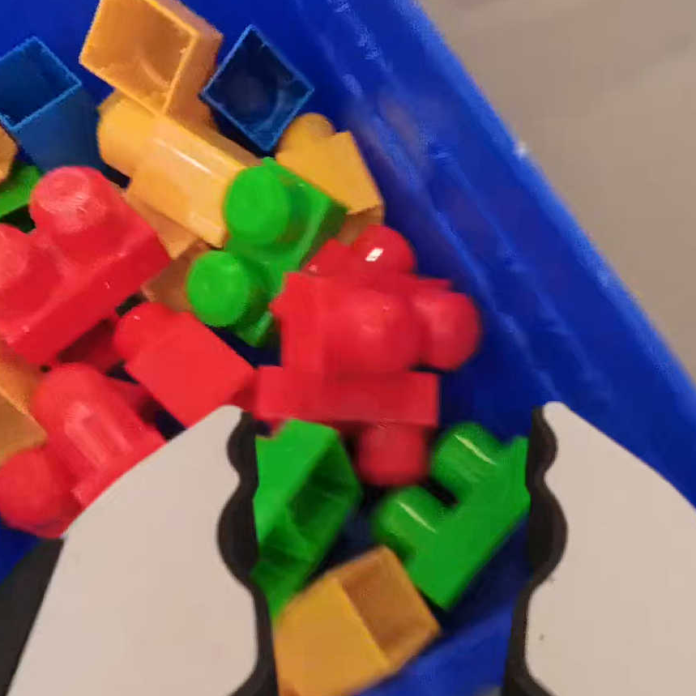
Report the depth value at pixel x=619, y=125.
Answer:
31.5 cm
Measured from the camera, is pixel x=581, y=469 farther than pixel x=223, y=589?
Answer:
yes
In this picture, how far from the camera is pixel x=30, y=426?
Answer:
24.4 cm
